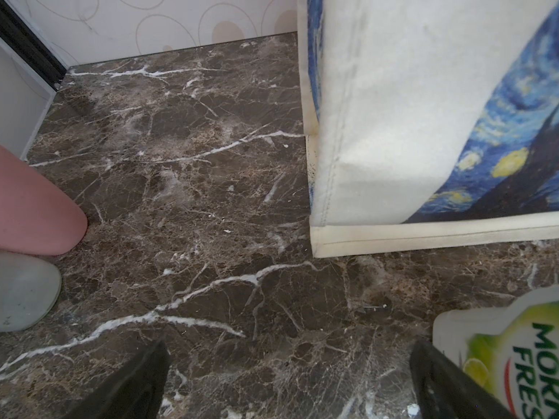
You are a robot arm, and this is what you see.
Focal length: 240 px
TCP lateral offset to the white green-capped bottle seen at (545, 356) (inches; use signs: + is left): -4.3
